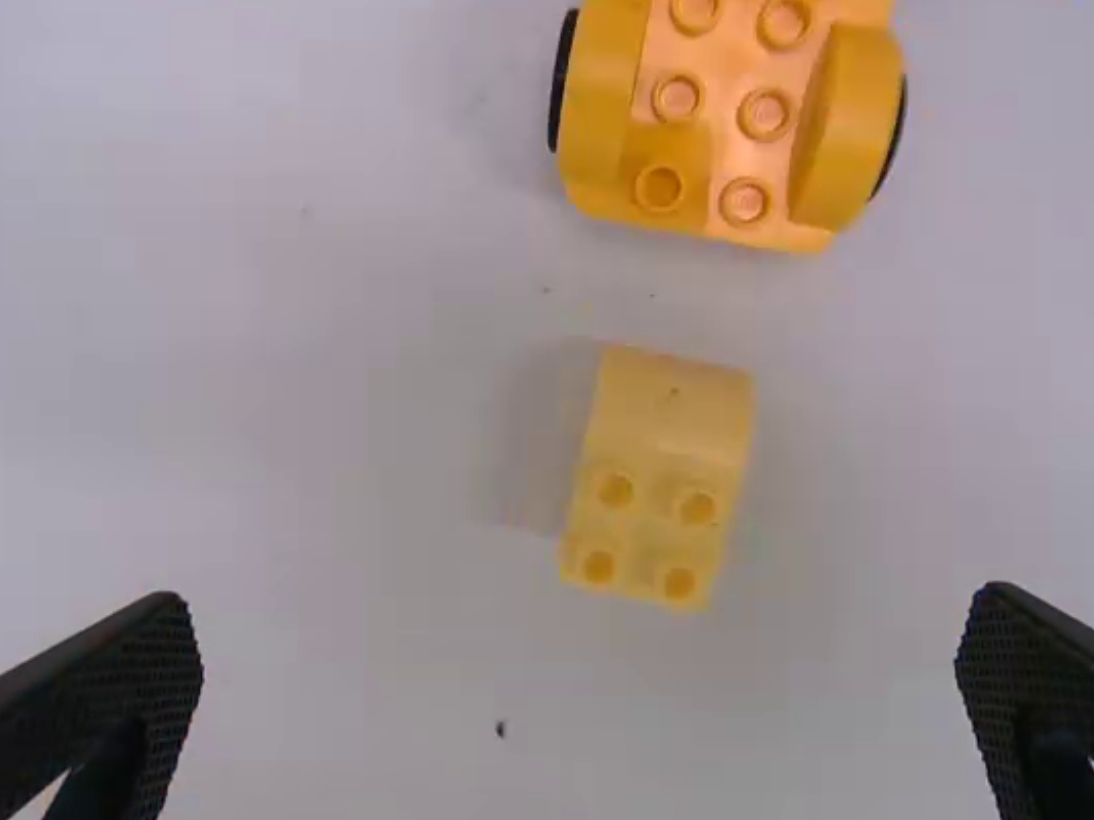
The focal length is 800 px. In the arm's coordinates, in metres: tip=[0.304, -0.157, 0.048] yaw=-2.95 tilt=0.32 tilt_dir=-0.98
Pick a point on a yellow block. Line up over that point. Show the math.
Yellow block: pixel (661, 477)
Going straight down, the gripper lands at: (619, 477)
Offset right in the image ≈ 0.008 m
Offset up in the image ≈ -0.001 m
Image right, in the arm's axes = (cos(yaw), sin(yaw)) = (cos(-2.95), sin(-2.95)) = (-0.982, -0.190)
Image up, in the arm's axes = (-sin(yaw), cos(yaw)) = (0.190, -0.982)
Move = offset right * image right + offset up * image up = 0.008 * (-0.982, -0.190) + (-0.001) * (0.190, -0.982) = (-0.008, -0.001) m
Goal = tip + move = (0.304, -0.157) + (-0.008, -0.001) = (0.296, -0.158) m
Length of the move = sqrt((-0.008)^2 + (-0.001)^2) = 0.008 m
Already lined up (within 0.02 m)? 0.008 < 0.02, so yes
